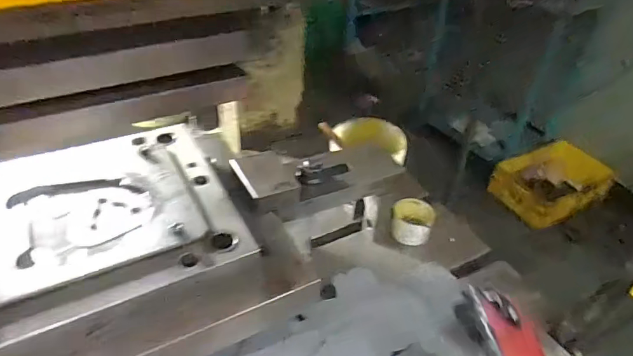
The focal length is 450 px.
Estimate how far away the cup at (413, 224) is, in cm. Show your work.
Edge pixels: (413, 197), (413, 246)
Physical size ≈ 8.1 cm
Apparent size = 246 - 197 = 49 px
Distance = focal length · physical size / apparent size = 450 · 8.1 / 49 = 74.4 cm
